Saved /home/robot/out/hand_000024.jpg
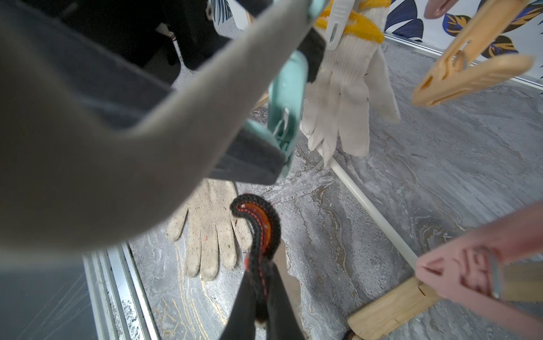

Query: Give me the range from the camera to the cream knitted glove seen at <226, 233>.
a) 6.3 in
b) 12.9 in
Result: b)
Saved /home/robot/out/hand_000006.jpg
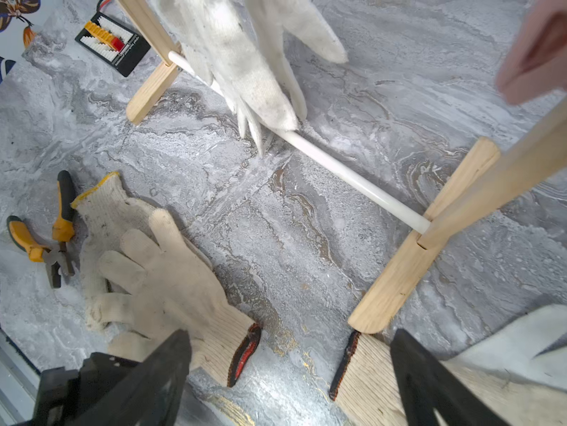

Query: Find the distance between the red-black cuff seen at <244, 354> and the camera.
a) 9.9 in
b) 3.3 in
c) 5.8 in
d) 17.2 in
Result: a)
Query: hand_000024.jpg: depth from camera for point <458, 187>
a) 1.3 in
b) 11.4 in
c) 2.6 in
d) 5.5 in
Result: b)
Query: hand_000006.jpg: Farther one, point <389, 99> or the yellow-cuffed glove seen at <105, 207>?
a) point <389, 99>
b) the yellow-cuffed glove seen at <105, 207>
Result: b)
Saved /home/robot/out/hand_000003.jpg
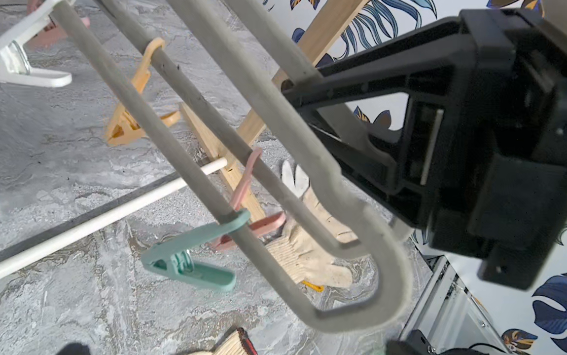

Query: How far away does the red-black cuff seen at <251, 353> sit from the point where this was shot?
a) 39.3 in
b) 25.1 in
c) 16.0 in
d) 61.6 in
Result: c)
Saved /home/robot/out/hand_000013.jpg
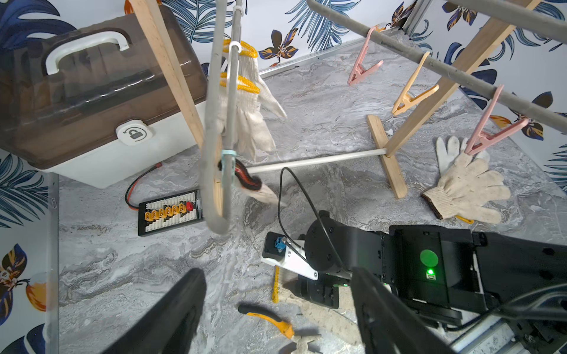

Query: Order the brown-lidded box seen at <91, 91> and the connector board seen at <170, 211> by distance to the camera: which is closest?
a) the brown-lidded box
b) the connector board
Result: a)
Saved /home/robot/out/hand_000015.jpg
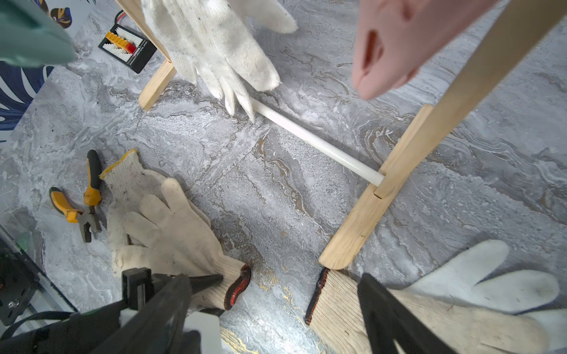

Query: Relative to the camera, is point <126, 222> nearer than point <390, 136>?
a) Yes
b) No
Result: b)
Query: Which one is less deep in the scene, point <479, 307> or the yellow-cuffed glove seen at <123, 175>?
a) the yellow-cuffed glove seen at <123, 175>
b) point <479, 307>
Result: b)
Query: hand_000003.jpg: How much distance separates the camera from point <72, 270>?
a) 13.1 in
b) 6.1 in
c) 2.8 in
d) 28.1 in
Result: a)
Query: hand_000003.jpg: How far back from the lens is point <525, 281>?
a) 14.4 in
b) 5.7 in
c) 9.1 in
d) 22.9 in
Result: b)
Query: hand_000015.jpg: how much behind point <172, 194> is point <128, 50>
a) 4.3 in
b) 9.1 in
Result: a)
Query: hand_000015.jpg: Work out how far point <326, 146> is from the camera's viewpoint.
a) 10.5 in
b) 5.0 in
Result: a)
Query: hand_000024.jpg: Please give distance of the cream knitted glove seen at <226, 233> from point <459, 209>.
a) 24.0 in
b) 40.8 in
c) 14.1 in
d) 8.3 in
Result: c)
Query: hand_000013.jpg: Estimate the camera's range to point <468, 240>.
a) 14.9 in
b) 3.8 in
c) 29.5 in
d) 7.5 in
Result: d)
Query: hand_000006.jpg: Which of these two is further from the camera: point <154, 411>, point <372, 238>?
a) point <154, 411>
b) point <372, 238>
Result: b)
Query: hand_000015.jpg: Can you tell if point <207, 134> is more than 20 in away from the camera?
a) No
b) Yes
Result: a)
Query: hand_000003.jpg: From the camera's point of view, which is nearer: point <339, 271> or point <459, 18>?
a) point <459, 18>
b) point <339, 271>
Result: a)
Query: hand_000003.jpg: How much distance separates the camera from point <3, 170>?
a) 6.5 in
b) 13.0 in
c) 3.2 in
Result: b)
